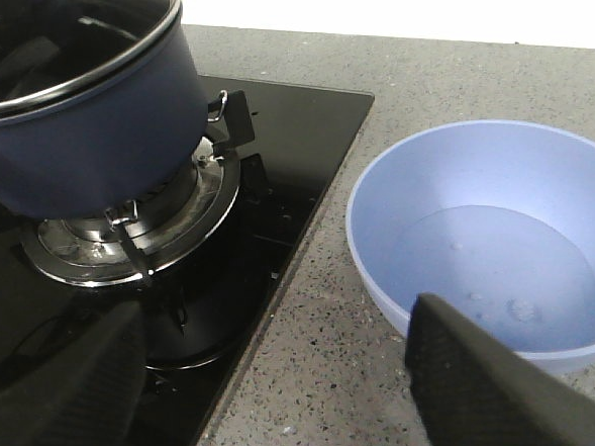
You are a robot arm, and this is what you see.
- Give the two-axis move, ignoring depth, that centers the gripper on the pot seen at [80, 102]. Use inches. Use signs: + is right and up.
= (-3.9, 1.1)
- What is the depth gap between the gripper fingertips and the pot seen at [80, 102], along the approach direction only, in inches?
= 6.1
